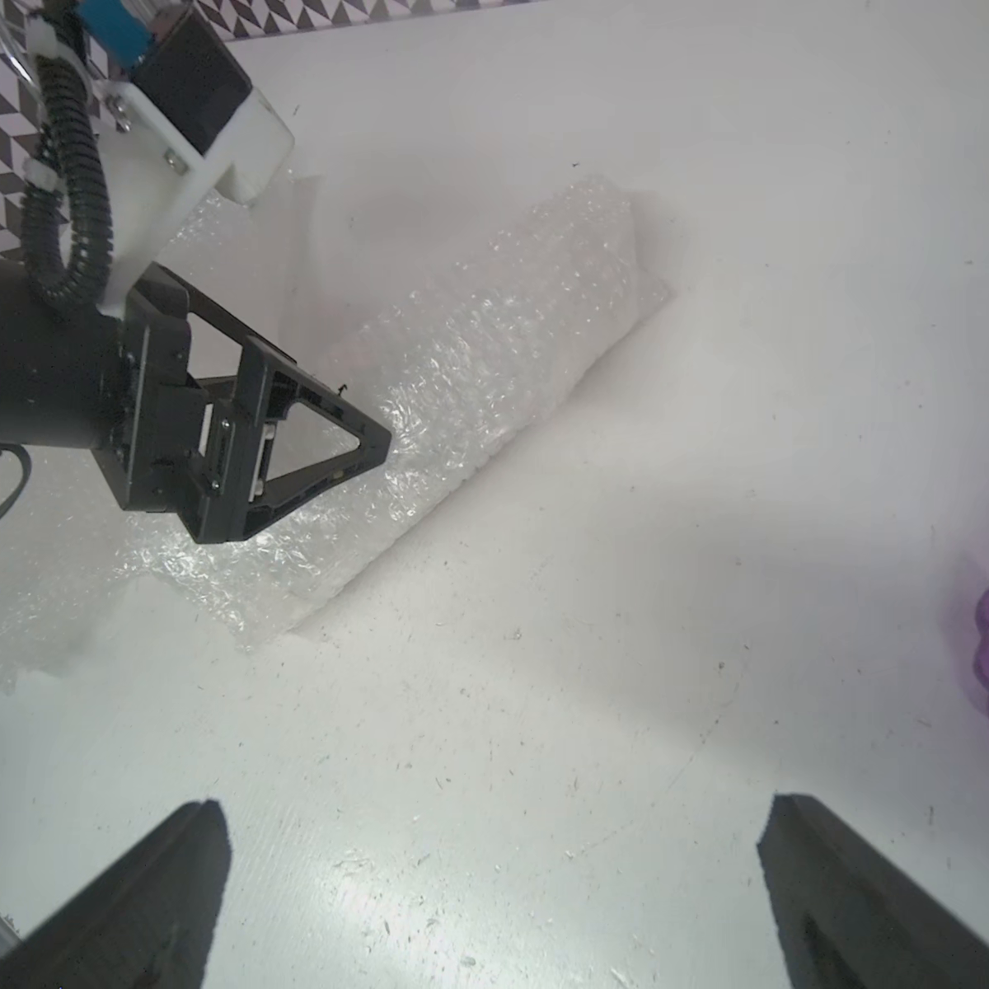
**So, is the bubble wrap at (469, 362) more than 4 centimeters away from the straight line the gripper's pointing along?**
no

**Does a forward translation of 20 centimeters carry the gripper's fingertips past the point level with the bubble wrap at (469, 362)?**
no

